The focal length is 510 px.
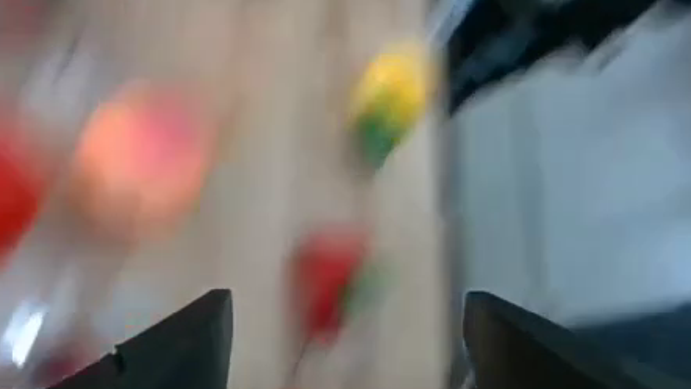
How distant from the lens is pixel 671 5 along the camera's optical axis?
1.915ft

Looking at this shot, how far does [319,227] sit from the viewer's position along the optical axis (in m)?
0.30

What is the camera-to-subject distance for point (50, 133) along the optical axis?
0.21 metres

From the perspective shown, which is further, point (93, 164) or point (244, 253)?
point (244, 253)

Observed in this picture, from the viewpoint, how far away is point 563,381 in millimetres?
74

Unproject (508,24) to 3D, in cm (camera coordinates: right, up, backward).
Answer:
(18.5, 19.4, -60.6)

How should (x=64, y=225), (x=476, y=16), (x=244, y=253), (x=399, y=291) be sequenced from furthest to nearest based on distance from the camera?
(x=476, y=16), (x=399, y=291), (x=244, y=253), (x=64, y=225)

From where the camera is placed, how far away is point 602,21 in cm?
62.4

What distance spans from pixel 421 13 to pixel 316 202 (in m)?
0.23

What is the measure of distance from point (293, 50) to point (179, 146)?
150 mm

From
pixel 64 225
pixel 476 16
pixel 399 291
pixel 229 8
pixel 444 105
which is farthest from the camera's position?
pixel 476 16

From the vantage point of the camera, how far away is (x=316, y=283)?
0.28m

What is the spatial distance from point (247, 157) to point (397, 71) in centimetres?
11.9

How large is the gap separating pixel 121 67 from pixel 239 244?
0.10 metres

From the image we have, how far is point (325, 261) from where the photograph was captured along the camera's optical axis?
0.27 meters

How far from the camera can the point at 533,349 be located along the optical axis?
81 mm

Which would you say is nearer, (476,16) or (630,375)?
(630,375)

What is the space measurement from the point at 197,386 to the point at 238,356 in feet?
0.57

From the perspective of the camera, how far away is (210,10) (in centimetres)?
29.2

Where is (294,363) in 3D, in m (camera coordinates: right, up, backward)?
(-0.027, -0.089, -0.261)

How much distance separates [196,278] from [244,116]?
0.325 ft

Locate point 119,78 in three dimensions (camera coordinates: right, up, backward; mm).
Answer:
(-110, 56, -241)

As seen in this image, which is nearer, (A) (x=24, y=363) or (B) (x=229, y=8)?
(A) (x=24, y=363)
